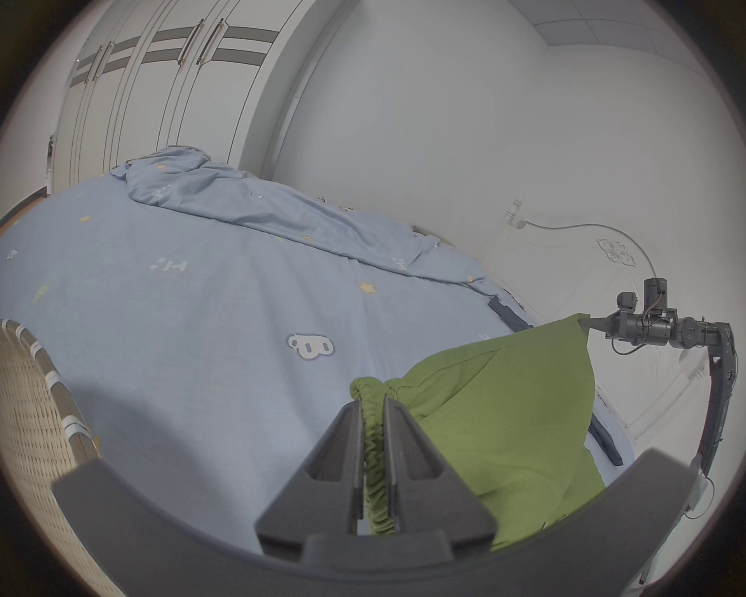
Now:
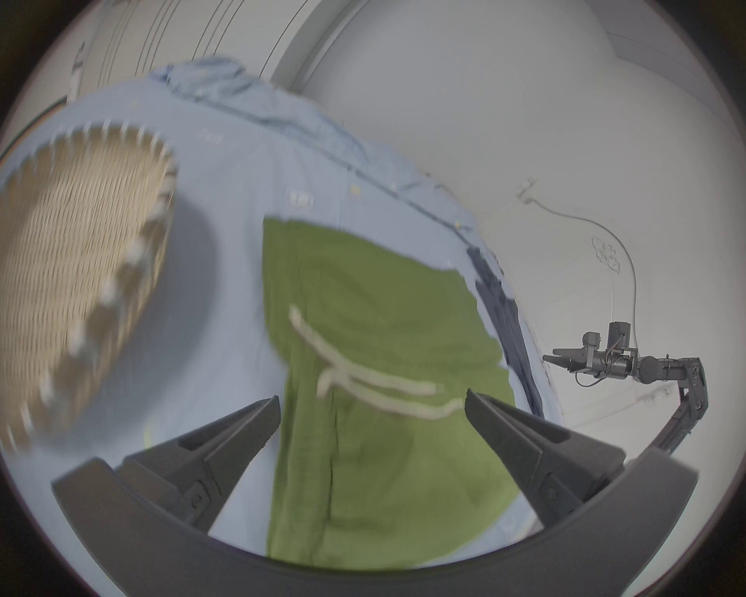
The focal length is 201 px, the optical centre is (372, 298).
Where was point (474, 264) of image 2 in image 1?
[501, 317]
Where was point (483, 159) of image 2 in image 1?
[462, 196]
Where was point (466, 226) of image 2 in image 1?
[479, 277]
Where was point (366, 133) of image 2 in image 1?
[346, 202]
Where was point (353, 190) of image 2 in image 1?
[366, 290]
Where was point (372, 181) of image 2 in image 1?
[378, 266]
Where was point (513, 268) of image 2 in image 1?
[530, 299]
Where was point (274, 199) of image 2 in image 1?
[277, 359]
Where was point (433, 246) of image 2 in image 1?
[465, 323]
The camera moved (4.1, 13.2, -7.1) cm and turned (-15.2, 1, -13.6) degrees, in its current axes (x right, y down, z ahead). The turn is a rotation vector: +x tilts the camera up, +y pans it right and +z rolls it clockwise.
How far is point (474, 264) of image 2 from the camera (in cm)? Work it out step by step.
Same point in image 1: (501, 317)
Lens distortion: too large to triangulate
Depth: about 72.4 cm
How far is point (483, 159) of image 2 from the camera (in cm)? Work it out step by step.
Same point in image 1: (462, 196)
Lens distortion: too large to triangulate
Depth: about 139.2 cm
